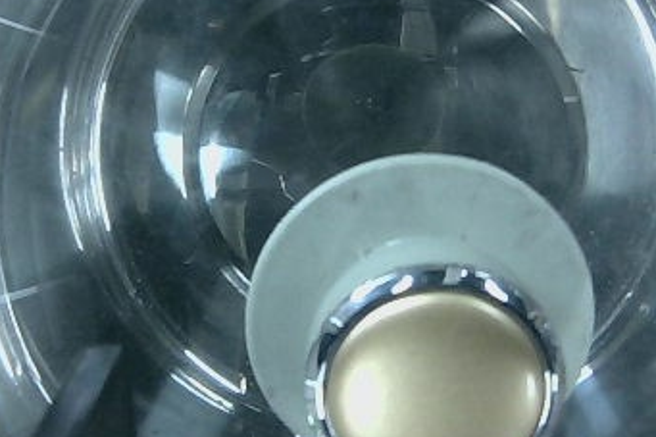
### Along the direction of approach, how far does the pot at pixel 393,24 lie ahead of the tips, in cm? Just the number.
14.9

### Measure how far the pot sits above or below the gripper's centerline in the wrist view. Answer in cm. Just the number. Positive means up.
5.1

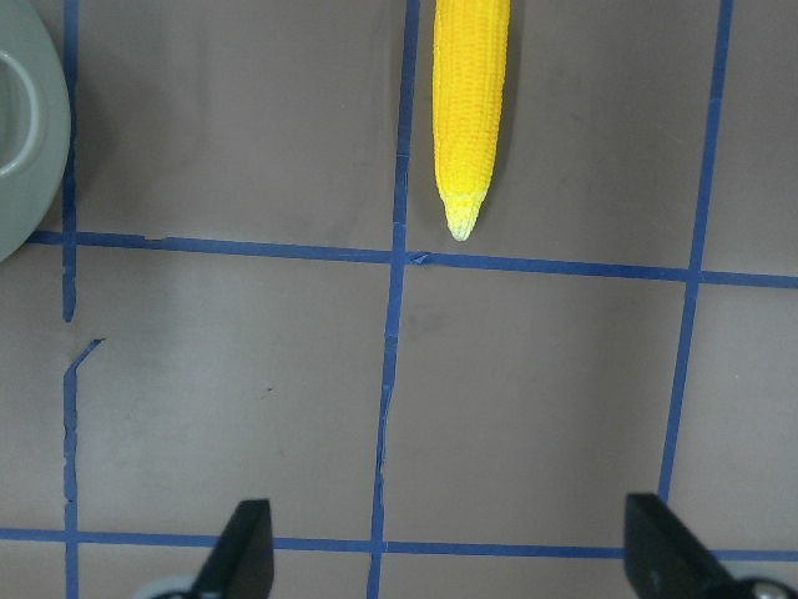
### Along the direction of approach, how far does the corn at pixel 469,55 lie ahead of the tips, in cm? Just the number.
24.1

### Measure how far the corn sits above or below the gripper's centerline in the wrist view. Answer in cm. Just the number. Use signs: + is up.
19.5

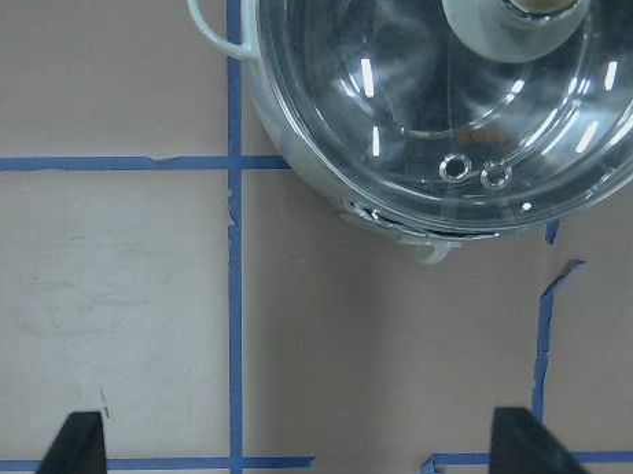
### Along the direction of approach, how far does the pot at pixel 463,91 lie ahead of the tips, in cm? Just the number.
27.4

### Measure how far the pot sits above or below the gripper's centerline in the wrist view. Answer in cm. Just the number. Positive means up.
9.9

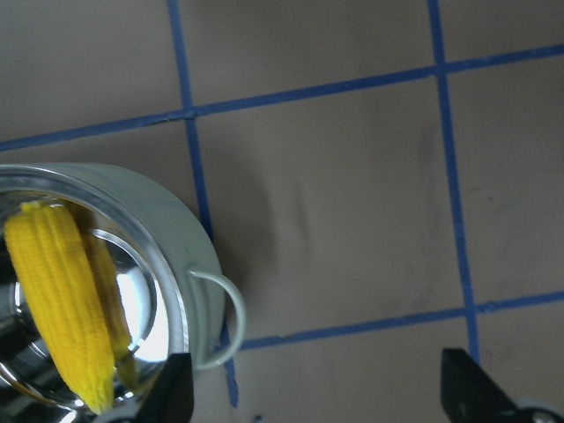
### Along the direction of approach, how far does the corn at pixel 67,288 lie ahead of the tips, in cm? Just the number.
14.8

